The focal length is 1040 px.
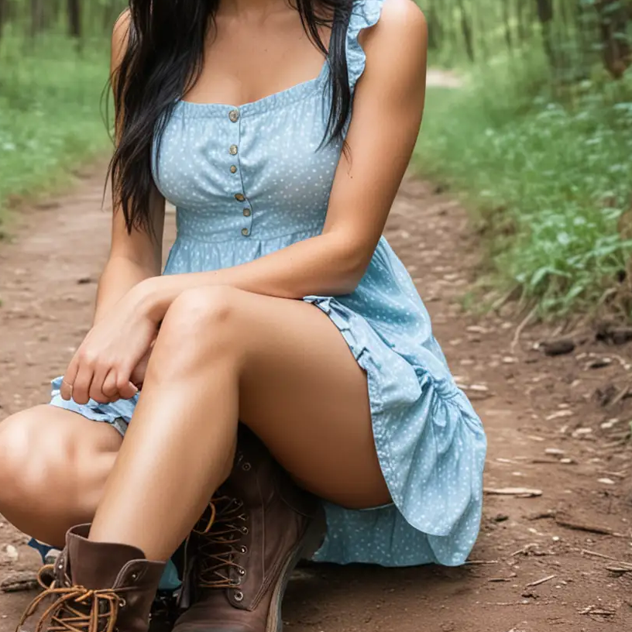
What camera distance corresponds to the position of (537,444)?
3234 mm

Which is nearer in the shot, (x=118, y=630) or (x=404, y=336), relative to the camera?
(x=118, y=630)

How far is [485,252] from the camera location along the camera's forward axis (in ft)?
17.5

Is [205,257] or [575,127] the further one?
[575,127]

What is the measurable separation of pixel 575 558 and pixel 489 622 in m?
0.39

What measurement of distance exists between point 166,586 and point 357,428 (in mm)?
572

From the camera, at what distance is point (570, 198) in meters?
5.07

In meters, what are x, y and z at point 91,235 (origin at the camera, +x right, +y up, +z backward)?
(-1.37, 0.49, -6.27)

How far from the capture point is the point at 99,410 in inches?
85.9

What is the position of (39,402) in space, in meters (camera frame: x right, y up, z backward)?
(-0.99, -0.31, -3.71)

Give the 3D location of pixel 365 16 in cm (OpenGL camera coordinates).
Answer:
(11, 66, -227)

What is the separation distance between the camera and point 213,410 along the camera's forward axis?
1.84 metres

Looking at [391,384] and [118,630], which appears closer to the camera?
[118,630]

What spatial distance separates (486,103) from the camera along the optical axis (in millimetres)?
10033

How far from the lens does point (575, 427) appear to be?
3.36 metres

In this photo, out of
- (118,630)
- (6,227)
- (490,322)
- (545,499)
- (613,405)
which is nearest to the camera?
(118,630)

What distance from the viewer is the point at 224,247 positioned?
7.79 feet

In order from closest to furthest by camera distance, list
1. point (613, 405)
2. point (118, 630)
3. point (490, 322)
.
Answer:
point (118, 630) → point (613, 405) → point (490, 322)

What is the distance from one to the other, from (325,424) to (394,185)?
0.53 meters

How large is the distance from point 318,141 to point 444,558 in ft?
3.12

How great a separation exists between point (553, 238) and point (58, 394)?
277 cm

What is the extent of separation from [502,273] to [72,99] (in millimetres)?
8237

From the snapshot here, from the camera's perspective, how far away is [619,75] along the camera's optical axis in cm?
719
